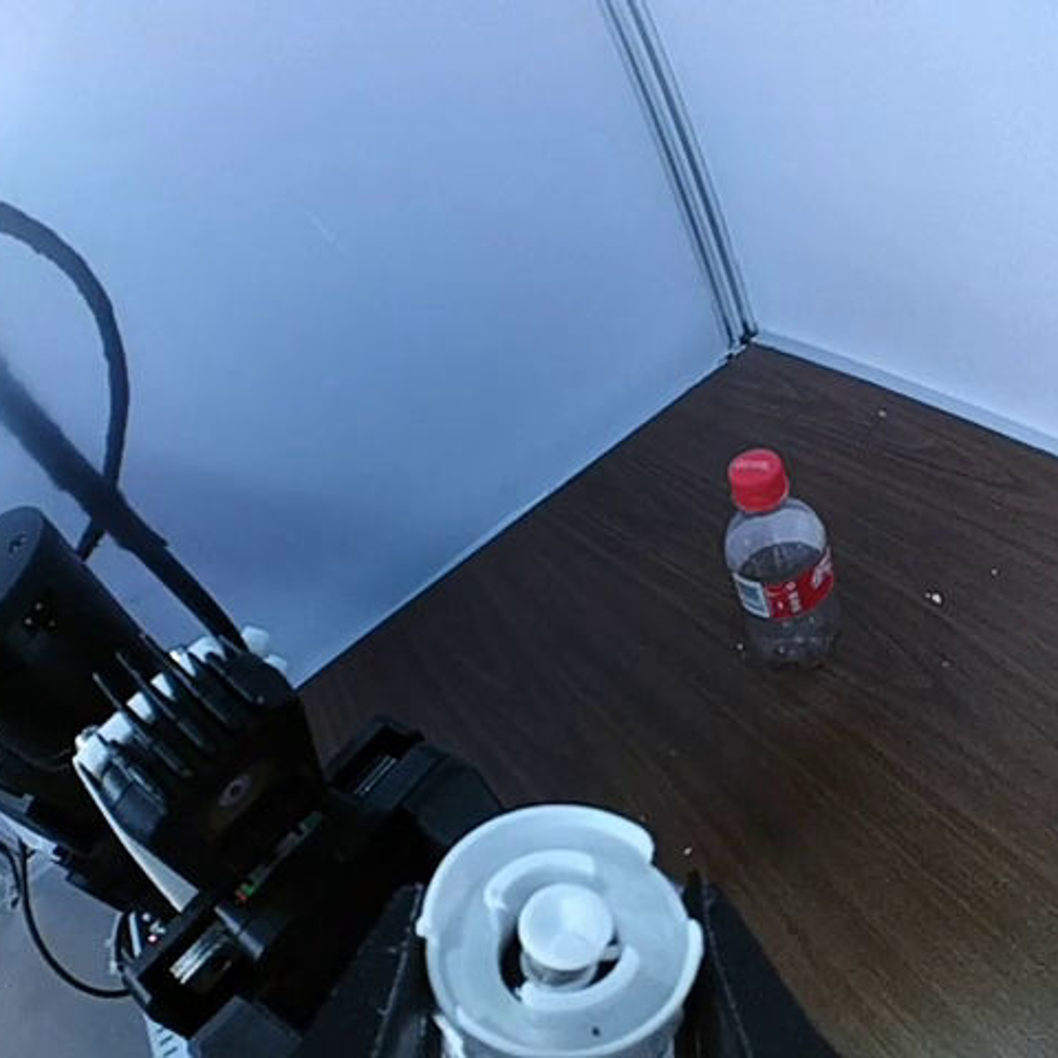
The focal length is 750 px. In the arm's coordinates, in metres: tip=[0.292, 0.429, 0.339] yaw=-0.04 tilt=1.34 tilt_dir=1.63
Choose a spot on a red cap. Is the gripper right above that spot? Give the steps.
Red cap: at (757, 472)
Where the gripper would land: (556, 924)
Gap right in the image ≈ 0.058 m
Gap up in the image ≈ 0.281 m
Image right, in the arm's axes = (cos(yaw), sin(yaw)) = (cos(-0.04), sin(-0.04)) = (0.999, -0.040)
Image up, in the arm's axes = (-sin(yaw), cos(yaw)) = (0.040, 0.999)
Move = gap right × image right + gap up × image up = 0.058 × (0.999, -0.040) + 0.281 × (0.040, 0.999) = (0.069, 0.278) m
Goal = tip + move = (0.292, 0.429) + (0.069, 0.278) = (0.361, 0.707) m
Distance to move = √(0.069² + 0.278²) = 0.286 m
Lined up (within 0.02 m)? 0.286 ≥ 0.02, so no
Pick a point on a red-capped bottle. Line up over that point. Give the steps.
Red-capped bottle: at (776, 538)
Where the gripper would land: (556, 924)
Gap right in the image ≈ 0.057 m
Gap up in the image ≈ 0.273 m
Image right, in the arm's axes = (cos(yaw), sin(yaw)) = (cos(-0.04), sin(-0.04)) = (0.999, -0.040)
Image up, in the arm's axes = (-sin(yaw), cos(yaw)) = (0.040, 0.999)
Move = gap right × image right + gap up × image up = 0.057 × (0.999, -0.040) + 0.273 × (0.040, 0.999) = (0.068, 0.270) m
Goal = tip + move = (0.292, 0.429) + (0.068, 0.270) = (0.360, 0.699) m
Distance to move = √(0.068² + 0.270²) = 0.278 m
Already lined up (within 0.02 m)? 0.278 ≥ 0.02, so no
